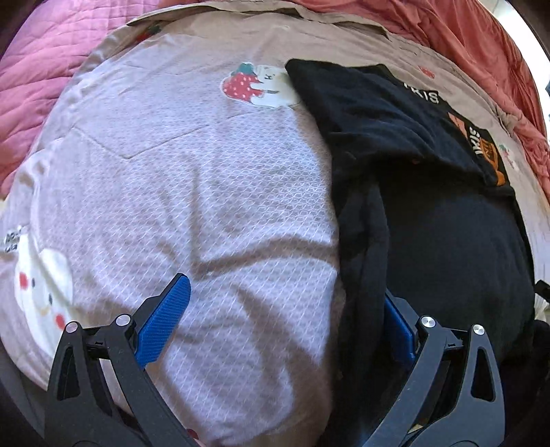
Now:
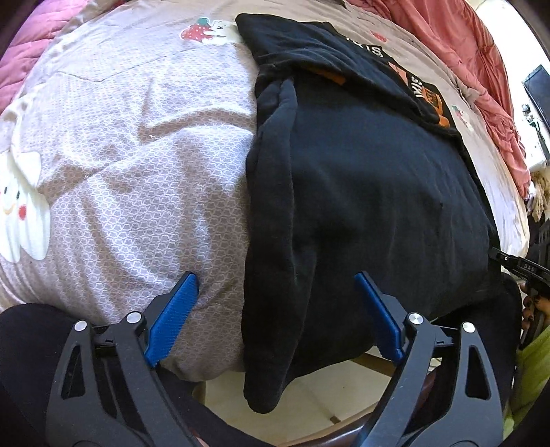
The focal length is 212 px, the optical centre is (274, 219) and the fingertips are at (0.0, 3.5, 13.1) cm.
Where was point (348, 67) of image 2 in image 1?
[430, 150]
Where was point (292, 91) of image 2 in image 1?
[382, 208]
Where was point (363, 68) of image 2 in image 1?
[438, 141]
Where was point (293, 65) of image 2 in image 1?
[378, 158]
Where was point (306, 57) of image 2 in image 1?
[390, 144]
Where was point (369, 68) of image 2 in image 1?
[442, 138]
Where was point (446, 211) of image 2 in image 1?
[501, 301]
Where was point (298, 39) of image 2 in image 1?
[366, 102]
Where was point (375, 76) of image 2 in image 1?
[449, 149]
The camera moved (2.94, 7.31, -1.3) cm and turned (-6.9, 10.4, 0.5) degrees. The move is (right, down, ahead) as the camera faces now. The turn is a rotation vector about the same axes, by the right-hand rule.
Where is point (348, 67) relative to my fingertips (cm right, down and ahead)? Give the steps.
Same point in image 1: (430, 150)
Lens distortion: too large to triangulate
Estimated depth ≈ 15.8 cm
Right of the camera ≈ 7.2 cm
Down from the camera ≈ -14.9 cm
Offset = (right, down, depth) − fingertips = (7.2, -14.9, 15.8) − (0.0, 3.5, 13.1) = (7.2, -18.4, 2.7) cm
If I closed now, would that point be between the fingertips? no
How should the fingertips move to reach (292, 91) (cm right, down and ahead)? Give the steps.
Same point in image 1: (382, 208)
Lens distortion: too large to triangulate
Estimated depth ≈ 13.8 cm
Right of the camera ≈ 1.3 cm
Down from the camera ≈ -9.6 cm
Offset = (right, down, depth) − fingertips = (1.3, -9.6, 13.8) − (0.0, 3.5, 13.1) = (1.3, -13.1, 0.7) cm
If I closed now, would that point be between the fingertips? no
